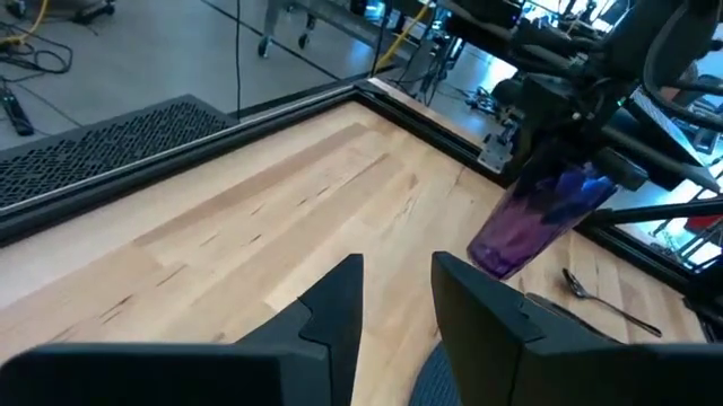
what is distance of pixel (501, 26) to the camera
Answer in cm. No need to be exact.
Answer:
Maybe 89 cm.
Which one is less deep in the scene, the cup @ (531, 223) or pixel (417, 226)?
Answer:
Closer: the cup @ (531, 223)
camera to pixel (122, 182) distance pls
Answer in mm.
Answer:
371 mm from the camera.
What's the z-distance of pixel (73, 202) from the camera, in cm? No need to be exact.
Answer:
33 cm.
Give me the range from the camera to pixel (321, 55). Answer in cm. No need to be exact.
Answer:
337 cm or so.
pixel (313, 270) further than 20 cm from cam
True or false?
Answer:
true
